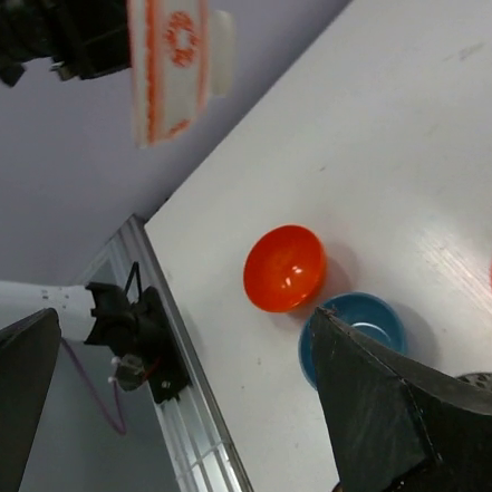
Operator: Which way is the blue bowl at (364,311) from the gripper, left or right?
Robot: right
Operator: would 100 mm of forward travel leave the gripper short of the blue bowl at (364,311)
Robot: yes
